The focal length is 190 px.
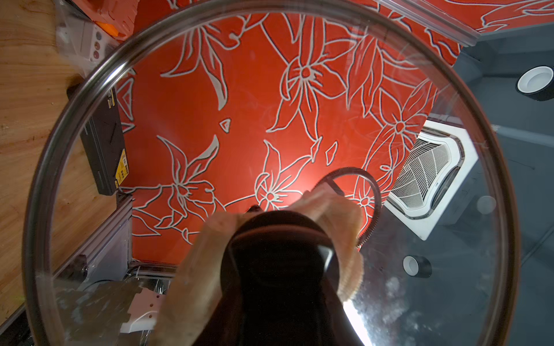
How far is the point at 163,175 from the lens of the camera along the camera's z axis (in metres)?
0.63

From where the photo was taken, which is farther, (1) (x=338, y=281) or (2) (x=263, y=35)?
(2) (x=263, y=35)

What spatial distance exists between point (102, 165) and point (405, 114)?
0.87 m

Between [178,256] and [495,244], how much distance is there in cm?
87.1

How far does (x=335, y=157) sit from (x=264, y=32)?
42.5 cm

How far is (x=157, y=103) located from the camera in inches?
21.87

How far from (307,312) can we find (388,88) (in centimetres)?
70.7

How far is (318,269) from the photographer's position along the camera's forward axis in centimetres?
7.7

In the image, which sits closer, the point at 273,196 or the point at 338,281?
the point at 338,281

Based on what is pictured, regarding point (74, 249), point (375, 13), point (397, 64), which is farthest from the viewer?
point (397, 64)

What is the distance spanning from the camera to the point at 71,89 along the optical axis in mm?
334

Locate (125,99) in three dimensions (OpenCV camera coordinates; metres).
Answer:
(-0.434, -0.179, 0.540)

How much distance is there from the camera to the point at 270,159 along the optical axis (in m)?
0.66

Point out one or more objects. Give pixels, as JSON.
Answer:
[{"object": "cloth", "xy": [204, 270]}]

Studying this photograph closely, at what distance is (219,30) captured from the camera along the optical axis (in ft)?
1.68

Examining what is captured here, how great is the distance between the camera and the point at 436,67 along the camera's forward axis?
121 mm

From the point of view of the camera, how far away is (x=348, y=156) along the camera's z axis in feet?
2.28

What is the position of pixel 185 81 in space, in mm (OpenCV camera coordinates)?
(-266, -226, 544)
